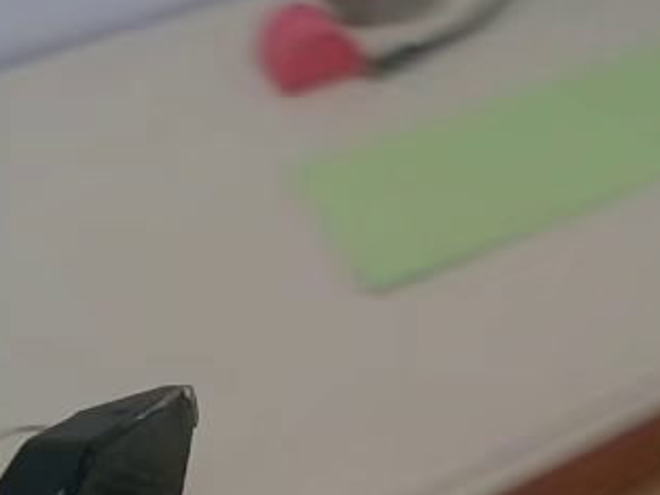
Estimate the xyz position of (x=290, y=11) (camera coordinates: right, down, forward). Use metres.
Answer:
(-0.019, -0.123, 0.457)

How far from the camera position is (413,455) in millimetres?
230

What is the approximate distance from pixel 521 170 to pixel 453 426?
5.57 inches

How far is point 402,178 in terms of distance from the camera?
0.35 metres

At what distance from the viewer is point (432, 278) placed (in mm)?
296

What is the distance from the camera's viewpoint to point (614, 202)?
0.31 meters

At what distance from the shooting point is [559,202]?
1.045 ft

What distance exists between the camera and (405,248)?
1.028ft

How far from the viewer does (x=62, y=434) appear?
0.260ft

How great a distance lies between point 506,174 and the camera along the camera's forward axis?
341 millimetres

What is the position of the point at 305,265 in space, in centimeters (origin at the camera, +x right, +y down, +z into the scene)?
(-0.9, 0.7, 31.7)

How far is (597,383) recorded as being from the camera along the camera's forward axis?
0.24 m

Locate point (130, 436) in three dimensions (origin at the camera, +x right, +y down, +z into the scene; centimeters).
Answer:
(-1.9, 1.9, 8.2)
